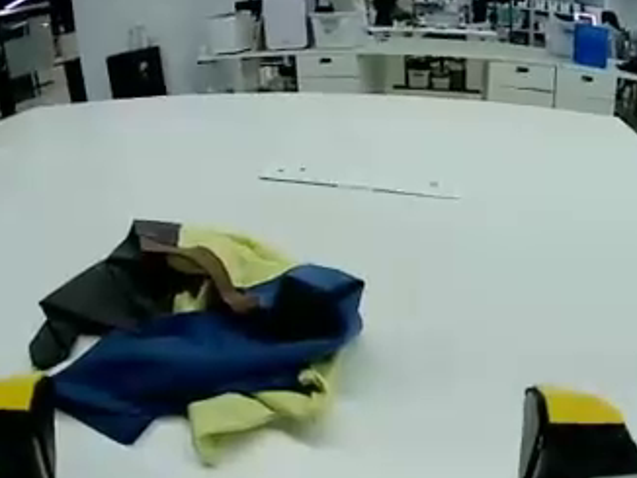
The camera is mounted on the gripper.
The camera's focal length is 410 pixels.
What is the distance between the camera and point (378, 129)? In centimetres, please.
About 80.3 centimetres from the camera.
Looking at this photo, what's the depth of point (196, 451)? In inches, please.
Looks like 9.0 inches.
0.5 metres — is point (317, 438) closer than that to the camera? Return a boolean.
true
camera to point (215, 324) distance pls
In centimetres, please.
29.8 centimetres from the camera.
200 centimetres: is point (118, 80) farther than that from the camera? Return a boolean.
true
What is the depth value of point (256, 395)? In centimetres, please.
I'd estimate 25.8 centimetres.
